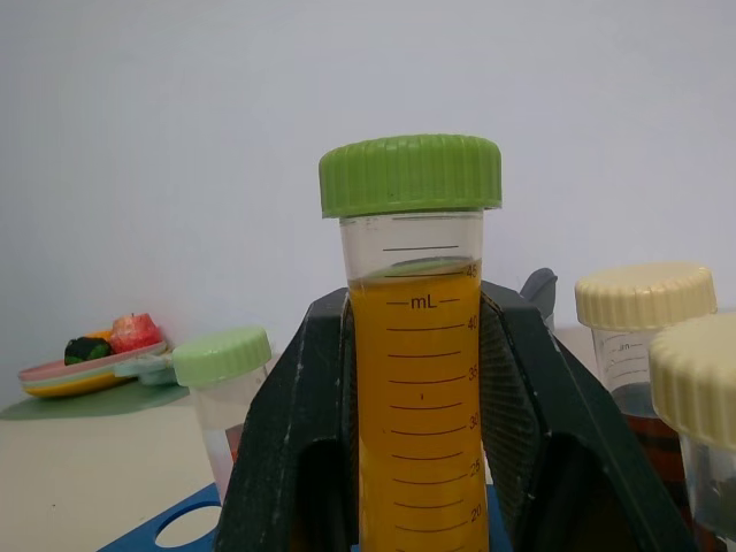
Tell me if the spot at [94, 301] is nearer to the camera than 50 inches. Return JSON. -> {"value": true}
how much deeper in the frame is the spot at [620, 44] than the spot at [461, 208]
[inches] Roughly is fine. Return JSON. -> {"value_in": 14}
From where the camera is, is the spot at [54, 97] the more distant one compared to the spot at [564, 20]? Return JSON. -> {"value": true}
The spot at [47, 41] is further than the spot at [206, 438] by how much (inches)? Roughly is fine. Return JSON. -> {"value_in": 24}
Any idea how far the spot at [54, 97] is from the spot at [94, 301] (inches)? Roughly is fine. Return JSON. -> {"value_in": 14}
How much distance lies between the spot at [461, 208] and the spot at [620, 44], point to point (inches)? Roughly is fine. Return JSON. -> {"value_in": 19}
